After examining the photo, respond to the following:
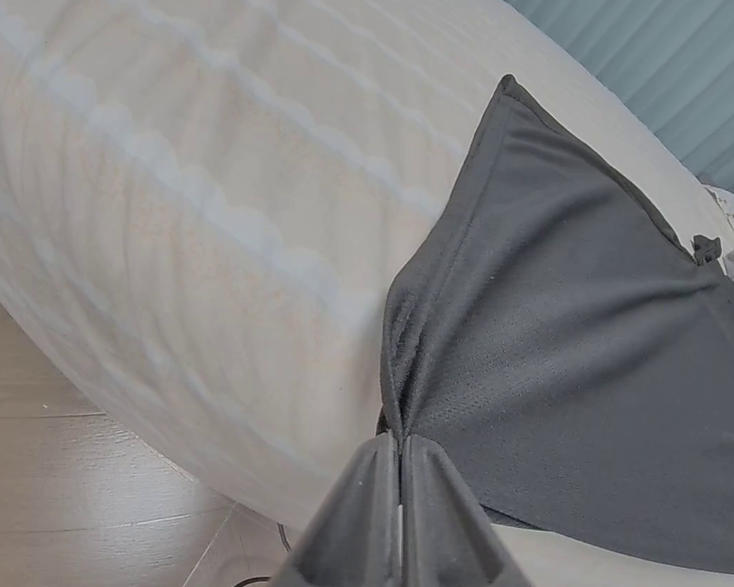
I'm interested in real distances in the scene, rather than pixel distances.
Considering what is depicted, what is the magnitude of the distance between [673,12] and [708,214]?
3.042ft

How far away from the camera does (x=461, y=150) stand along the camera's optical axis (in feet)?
0.774

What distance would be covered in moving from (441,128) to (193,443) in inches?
10.58

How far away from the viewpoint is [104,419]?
0.411 meters

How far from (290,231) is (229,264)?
2.8 cm

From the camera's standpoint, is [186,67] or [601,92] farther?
[601,92]

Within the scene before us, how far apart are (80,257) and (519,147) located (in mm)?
308

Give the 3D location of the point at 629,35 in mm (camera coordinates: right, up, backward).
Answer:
(1065, 1038, -1046)

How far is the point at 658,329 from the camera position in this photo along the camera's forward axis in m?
0.245

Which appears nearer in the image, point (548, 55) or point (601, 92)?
point (548, 55)

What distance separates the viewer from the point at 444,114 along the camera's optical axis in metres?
0.254

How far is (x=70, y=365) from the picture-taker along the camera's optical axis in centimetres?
24.6

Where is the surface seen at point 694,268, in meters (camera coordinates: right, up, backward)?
(0.402, 0.022, -0.350)

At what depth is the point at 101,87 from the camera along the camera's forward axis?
13.4 centimetres

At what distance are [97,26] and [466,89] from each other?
296mm

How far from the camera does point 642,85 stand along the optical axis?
1.157 metres

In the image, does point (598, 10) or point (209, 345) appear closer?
point (209, 345)

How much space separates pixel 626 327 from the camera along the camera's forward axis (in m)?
0.225

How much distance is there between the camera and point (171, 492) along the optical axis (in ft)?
1.343

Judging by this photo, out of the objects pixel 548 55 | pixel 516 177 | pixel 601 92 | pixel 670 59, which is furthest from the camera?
pixel 670 59

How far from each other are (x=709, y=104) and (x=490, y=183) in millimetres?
1788

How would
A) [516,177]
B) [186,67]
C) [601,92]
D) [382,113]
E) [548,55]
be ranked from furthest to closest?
[601,92], [548,55], [516,177], [382,113], [186,67]

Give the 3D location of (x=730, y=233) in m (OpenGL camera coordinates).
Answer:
(1.178, 0.166, -0.848)
